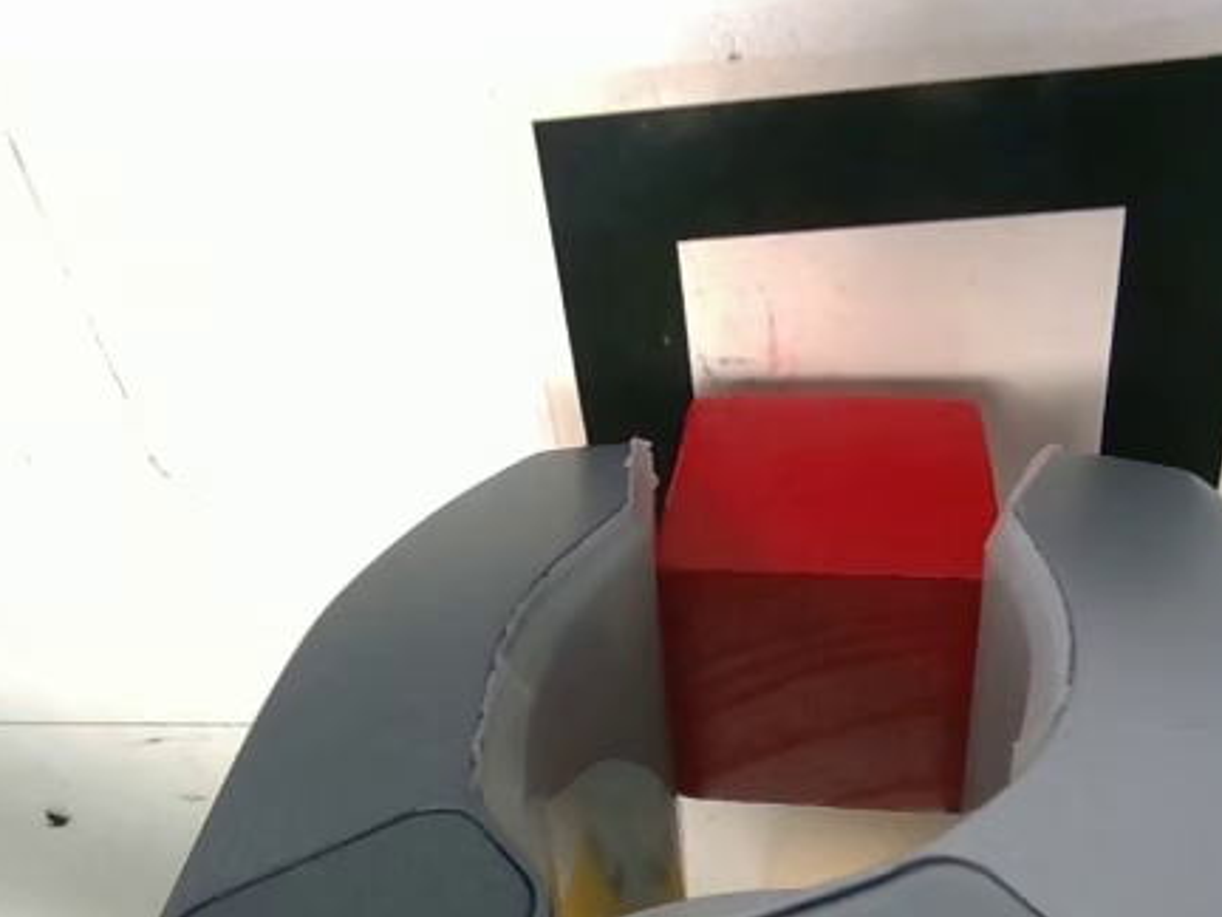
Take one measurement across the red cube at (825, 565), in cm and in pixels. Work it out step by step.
Physical size ≈ 5.5 cm
Edge pixels: (812, 806), (836, 393)
Size in pixels = sqrt((836 - 812)^2 + (806 - 393)^2) = 414 px
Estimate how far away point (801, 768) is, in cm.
13.2
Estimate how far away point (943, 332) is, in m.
0.16
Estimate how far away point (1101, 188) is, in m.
0.15
